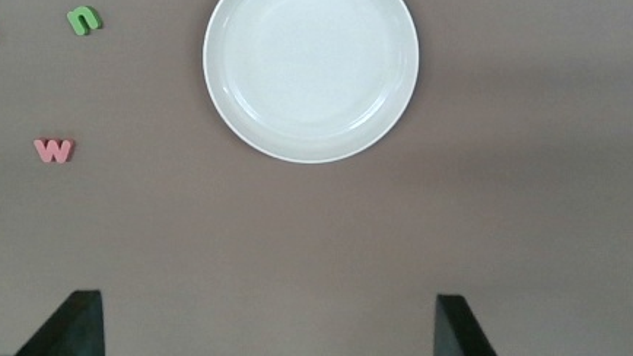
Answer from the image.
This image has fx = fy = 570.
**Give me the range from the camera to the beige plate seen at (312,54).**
Roughly 53.6cm

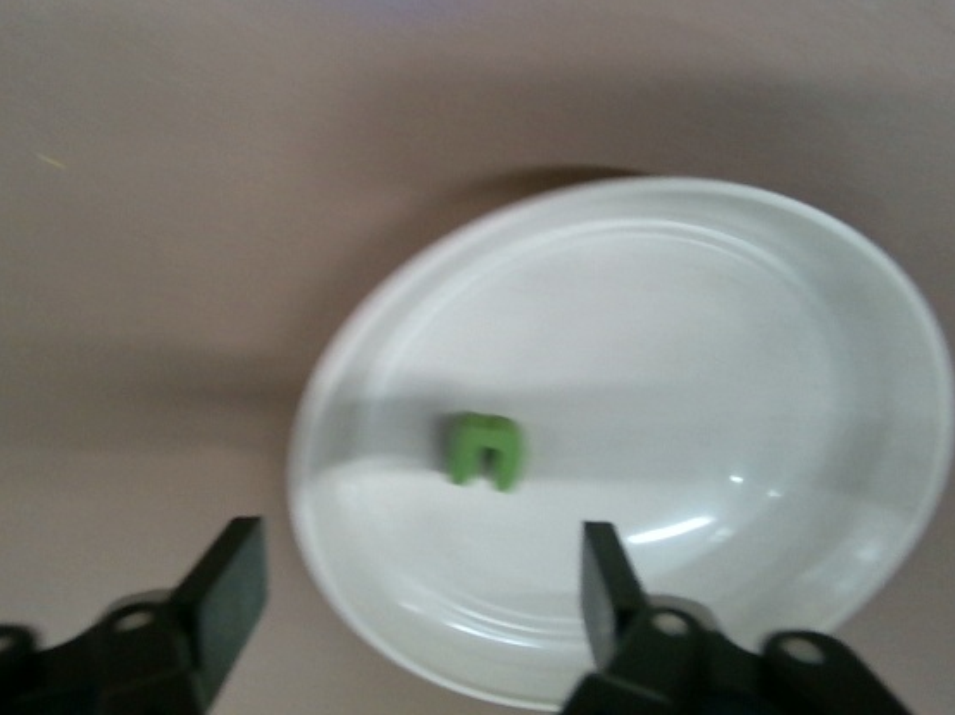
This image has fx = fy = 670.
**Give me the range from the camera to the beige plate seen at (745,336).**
Roughly 20.1cm

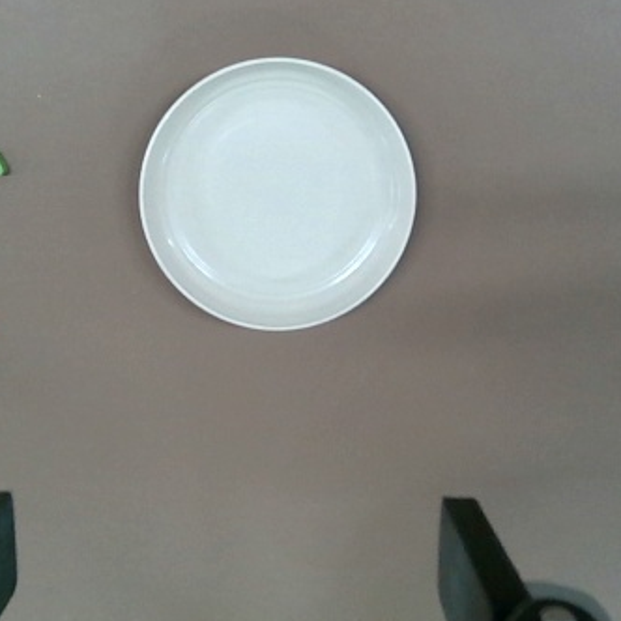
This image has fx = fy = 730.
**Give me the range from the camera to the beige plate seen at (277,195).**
Roughly 53.7cm

